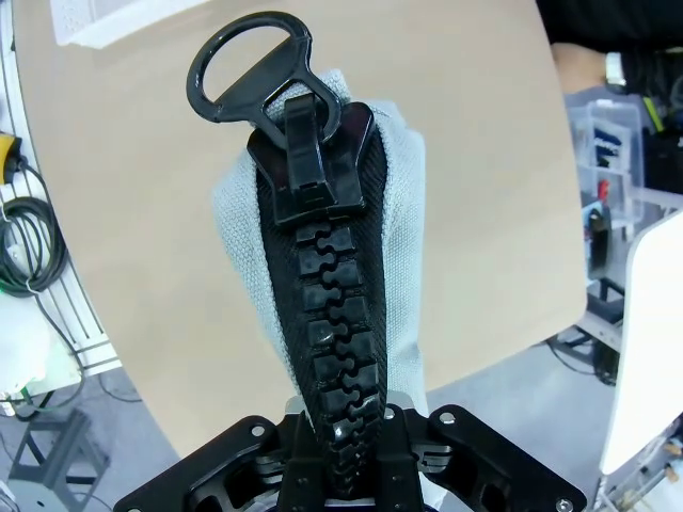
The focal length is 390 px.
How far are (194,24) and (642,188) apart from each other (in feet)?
6.164

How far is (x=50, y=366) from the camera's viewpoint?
481 millimetres

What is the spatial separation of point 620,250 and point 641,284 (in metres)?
1.347

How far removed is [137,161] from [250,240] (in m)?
0.318

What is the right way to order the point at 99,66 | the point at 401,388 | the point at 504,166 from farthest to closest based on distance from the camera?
the point at 504,166
the point at 99,66
the point at 401,388

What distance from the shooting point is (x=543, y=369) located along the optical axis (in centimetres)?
163.1

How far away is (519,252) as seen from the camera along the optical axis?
1.434 ft

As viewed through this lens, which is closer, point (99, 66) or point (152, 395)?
point (99, 66)

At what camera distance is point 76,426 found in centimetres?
122.8

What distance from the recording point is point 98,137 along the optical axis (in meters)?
0.321

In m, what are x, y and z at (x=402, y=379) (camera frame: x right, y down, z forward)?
(0.021, 0.040, 0.130)

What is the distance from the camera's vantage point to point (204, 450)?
3.50 inches

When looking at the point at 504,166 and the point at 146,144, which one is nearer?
the point at 146,144

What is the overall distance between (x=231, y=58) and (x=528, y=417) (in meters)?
1.982

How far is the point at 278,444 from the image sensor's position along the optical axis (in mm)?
98

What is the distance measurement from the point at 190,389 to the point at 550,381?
1.790 metres

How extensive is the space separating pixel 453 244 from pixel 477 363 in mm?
167

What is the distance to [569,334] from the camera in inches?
62.66

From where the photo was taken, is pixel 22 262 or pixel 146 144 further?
pixel 22 262

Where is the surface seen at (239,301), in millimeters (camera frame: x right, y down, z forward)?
(-107, 39, 394)

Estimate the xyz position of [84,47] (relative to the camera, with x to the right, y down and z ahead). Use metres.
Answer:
(-0.264, -0.222, 0.290)

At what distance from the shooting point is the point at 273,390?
1.410 ft

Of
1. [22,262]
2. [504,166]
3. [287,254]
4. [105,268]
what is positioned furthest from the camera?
[22,262]
